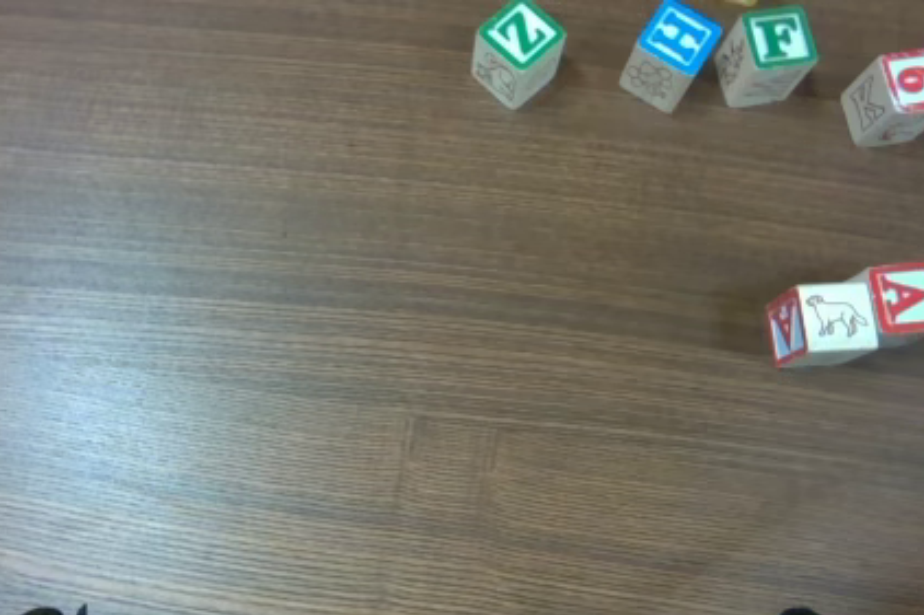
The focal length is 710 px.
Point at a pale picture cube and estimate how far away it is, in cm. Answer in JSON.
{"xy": [673, 51], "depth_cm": 31.9}
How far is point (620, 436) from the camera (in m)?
0.314
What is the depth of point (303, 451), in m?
0.312
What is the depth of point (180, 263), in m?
0.330
